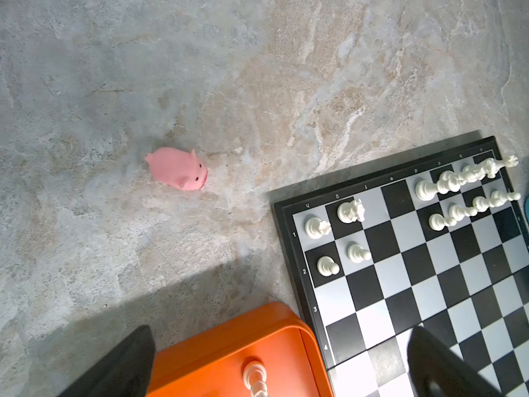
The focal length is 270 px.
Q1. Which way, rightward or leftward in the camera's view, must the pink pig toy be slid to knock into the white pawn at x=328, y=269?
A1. rightward

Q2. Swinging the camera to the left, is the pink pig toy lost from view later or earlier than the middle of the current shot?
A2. later

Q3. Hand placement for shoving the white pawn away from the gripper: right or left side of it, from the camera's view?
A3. left

